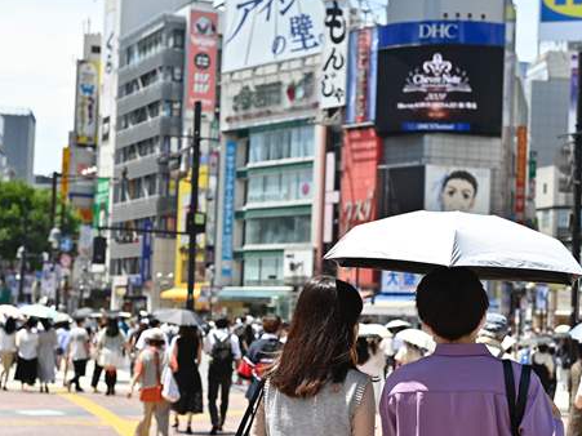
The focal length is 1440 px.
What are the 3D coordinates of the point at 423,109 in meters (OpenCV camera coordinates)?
(6.65, -5.46, 72.05)

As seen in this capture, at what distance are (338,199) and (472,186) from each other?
8.54 m

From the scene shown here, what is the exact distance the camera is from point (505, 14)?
76251 mm

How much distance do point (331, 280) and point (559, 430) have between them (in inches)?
41.1

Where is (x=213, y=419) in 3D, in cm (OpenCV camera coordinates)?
(-106, 277, 1974)

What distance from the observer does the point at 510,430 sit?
192 inches

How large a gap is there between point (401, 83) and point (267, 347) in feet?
188

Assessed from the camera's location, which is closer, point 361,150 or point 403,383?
point 403,383

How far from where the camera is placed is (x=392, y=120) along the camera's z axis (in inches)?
2875

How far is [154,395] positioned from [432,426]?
42.6 ft

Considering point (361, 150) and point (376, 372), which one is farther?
point (361, 150)

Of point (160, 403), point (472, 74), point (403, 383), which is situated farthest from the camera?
point (472, 74)

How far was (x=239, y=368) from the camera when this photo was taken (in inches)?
768

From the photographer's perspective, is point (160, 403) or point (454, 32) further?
point (454, 32)

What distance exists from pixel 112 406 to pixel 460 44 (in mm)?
49017

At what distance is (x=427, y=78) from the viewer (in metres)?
71.8

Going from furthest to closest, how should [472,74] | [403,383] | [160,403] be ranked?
[472,74] → [160,403] → [403,383]

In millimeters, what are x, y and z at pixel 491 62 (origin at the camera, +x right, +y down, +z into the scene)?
(9913, -7708, 71317)

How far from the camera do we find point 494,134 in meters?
72.3

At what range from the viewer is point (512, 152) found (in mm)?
76121

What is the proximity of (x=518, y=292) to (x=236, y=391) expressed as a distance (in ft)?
127

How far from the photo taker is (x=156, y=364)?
1809 centimetres

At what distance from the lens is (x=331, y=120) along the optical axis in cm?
7852
